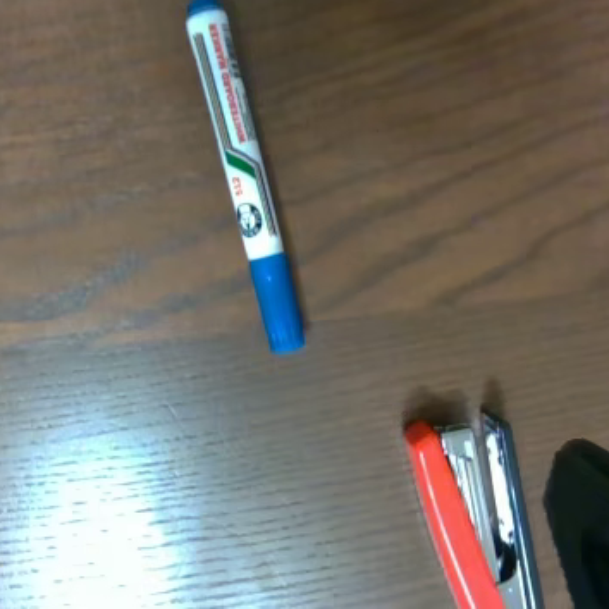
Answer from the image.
Input: I'm aiming for the blue-capped marker at pixel <207, 18>: left or right from here? Reply in plain English.
Output: left
Input: How far forward must the end effector still travel before its fingertips come level with the blue-capped marker at pixel <207, 18>? Reply in plain English.
Output: About 15.7 centimetres.
Input: Wrist camera view: which way, up or down, to aim the gripper at the blue-capped marker at pixel <207, 18>? Reply in plain English.
Output: Needs to go up.
